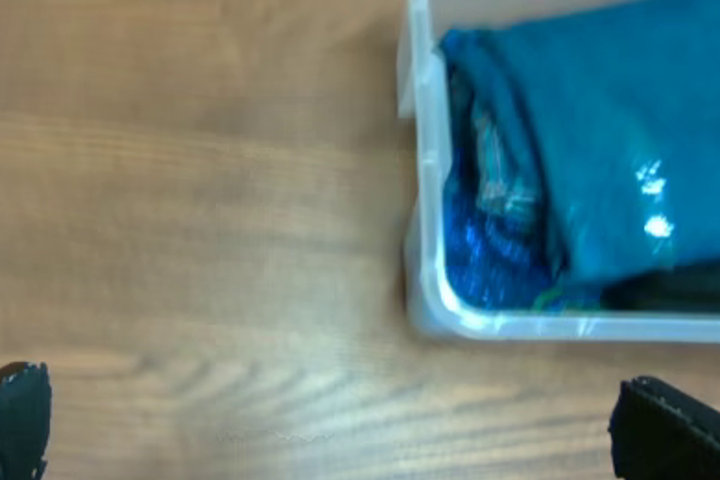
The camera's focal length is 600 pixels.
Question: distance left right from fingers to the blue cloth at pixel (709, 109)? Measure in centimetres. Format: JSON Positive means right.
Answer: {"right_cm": 21}

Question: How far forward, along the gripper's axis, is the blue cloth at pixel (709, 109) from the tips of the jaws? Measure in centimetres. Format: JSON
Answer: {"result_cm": 25}

